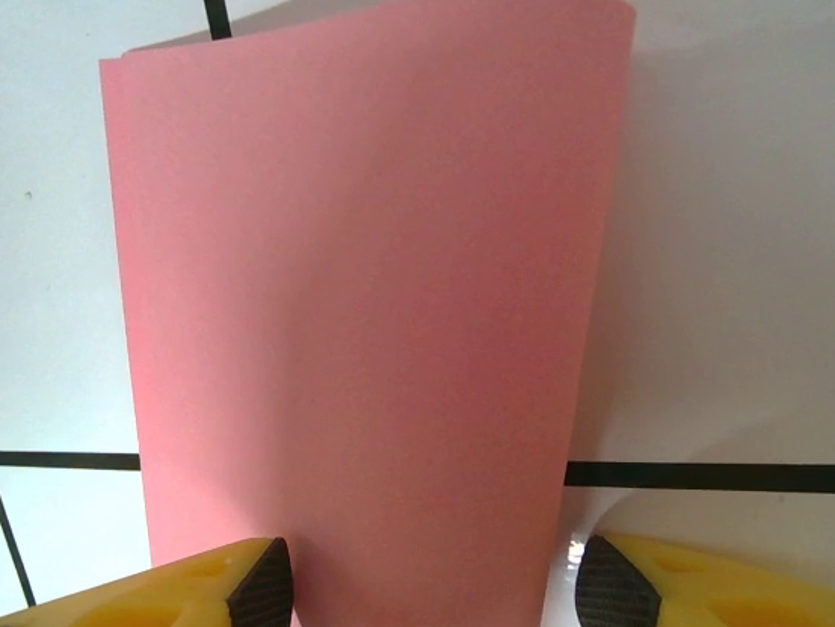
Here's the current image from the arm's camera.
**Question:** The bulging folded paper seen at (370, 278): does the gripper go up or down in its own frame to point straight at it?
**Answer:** Up

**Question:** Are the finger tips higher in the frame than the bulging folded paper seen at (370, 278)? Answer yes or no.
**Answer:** No

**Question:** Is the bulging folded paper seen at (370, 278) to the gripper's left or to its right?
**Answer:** Left

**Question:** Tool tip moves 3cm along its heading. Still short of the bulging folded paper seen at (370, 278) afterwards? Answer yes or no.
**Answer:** No

